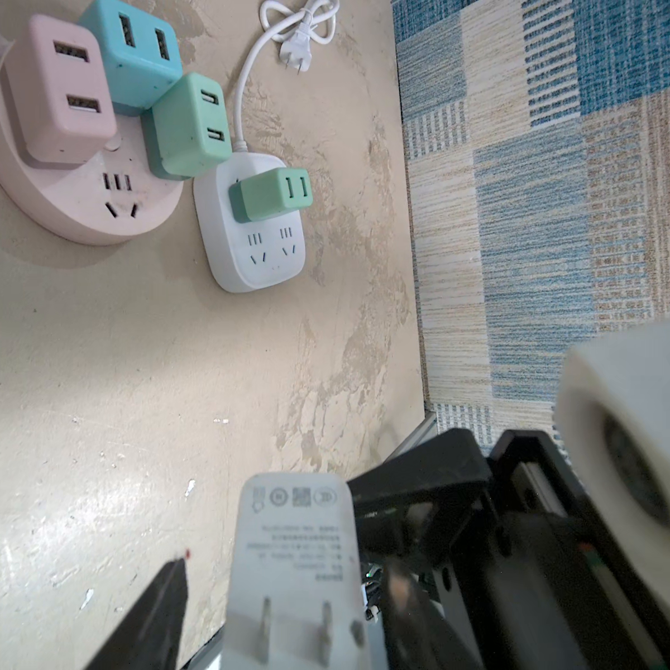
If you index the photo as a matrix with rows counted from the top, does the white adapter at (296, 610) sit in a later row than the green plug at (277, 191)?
Yes.
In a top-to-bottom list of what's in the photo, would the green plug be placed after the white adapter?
No.
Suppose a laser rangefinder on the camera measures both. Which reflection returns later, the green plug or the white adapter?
The green plug.
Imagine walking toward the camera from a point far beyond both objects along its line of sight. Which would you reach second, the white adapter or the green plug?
The white adapter.
